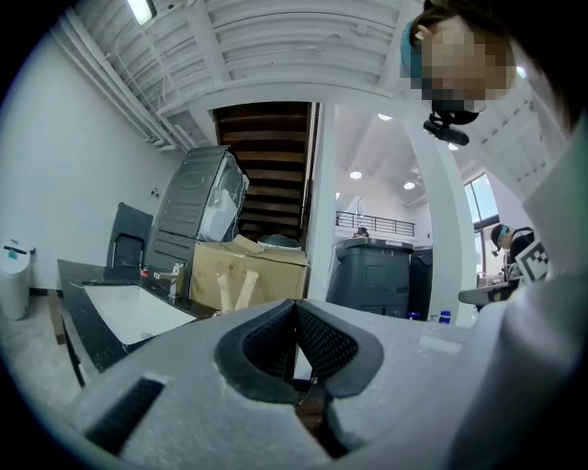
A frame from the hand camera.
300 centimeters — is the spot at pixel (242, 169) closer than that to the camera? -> Yes.
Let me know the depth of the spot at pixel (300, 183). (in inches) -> Roughly 77.3 inches.
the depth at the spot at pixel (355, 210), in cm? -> Maybe 511.8 centimeters.
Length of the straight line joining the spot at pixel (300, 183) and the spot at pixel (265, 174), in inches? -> Straight line: 21.5 inches.
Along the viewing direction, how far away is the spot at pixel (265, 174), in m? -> Its depth is about 1.960 meters.
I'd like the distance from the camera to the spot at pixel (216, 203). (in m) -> Depth: 1.043 meters.
